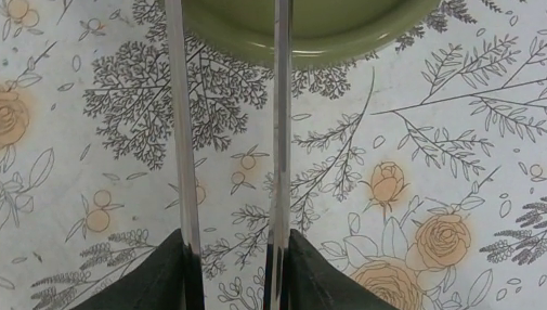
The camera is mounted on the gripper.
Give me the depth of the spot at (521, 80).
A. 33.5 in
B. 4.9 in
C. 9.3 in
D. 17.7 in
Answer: C
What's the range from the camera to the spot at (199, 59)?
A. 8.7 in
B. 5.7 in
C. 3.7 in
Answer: A
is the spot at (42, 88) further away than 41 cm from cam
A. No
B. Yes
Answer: A
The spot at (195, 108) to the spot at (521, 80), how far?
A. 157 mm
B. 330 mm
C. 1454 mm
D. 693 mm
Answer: A
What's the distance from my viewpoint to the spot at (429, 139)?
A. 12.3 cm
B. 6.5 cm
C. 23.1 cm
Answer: C
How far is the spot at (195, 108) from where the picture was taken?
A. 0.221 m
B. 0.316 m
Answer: A
